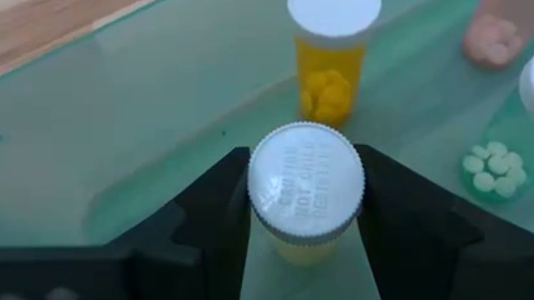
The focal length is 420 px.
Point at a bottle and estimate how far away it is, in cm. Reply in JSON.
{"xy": [305, 187], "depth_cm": 9.7}
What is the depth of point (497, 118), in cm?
14.0
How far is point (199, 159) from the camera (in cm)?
17.0
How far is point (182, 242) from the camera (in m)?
0.059
